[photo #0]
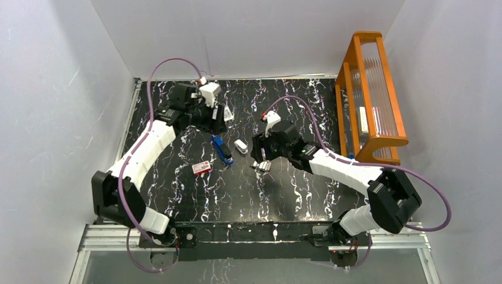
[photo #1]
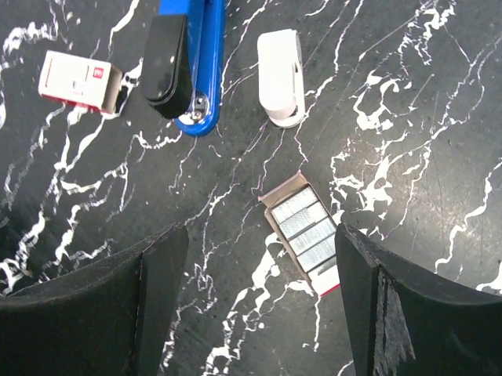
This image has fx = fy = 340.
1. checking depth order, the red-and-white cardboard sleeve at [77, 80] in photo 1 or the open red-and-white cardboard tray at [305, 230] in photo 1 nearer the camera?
the open red-and-white cardboard tray
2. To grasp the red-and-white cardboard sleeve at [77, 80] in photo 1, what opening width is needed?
3.9cm
